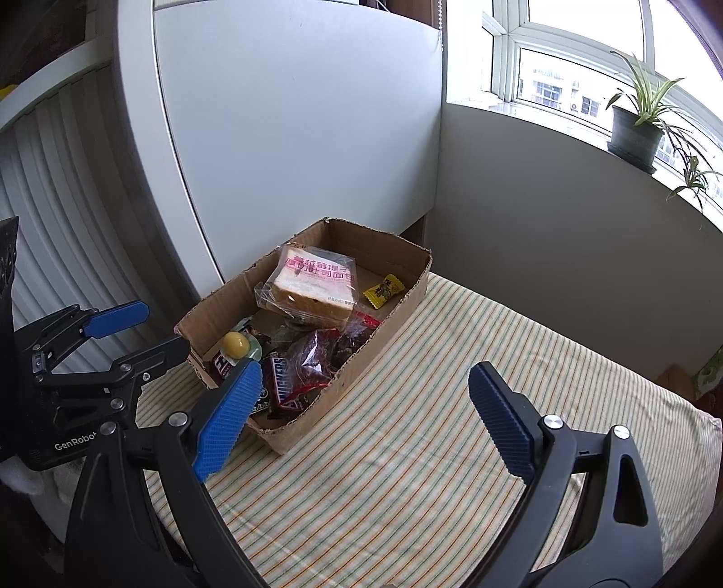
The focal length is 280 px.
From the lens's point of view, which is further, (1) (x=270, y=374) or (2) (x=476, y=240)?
(2) (x=476, y=240)

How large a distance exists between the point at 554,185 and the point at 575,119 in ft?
2.605

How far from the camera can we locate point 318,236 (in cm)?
37.6

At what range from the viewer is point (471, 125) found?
1.845 ft

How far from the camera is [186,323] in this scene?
0.815ft

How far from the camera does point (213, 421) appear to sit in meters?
0.069

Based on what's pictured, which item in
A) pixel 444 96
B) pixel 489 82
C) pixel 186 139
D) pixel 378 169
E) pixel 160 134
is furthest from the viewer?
pixel 489 82

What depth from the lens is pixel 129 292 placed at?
0.322 metres

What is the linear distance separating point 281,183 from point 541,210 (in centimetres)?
59.1

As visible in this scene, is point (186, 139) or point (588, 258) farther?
point (588, 258)

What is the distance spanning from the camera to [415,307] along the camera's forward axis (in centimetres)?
32.9

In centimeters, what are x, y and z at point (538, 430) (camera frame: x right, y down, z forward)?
(5.2, 4.3, 6.3)

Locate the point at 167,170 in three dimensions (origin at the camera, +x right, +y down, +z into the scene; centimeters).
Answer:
(-19.5, -11.5, 21.0)

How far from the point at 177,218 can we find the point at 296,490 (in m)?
0.288

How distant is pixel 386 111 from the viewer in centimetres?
44.1

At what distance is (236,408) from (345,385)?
0.530ft

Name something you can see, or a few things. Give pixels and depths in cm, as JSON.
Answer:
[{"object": "white wall panel", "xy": [294, 136], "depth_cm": 32.5}, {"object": "striped cloth", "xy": [407, 452], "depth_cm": 20.9}, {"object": "small yellow sachet", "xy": [384, 290], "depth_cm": 33.4}]

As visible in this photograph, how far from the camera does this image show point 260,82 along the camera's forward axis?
245 millimetres
